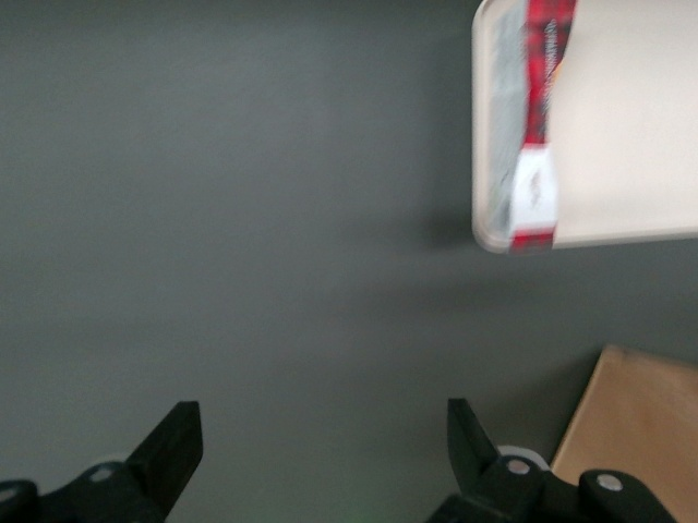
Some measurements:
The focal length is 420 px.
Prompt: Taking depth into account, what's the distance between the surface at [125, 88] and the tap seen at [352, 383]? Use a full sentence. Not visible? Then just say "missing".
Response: missing

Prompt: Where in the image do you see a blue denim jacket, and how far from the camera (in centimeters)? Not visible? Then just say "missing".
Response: missing

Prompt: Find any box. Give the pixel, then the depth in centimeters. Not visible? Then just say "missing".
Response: [534, 165], 36.2 cm

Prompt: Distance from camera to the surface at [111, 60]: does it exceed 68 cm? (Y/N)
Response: N.

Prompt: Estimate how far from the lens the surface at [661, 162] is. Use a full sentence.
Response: Relative to the camera, the surface at [661, 162] sits at a depth of 45.0 cm.

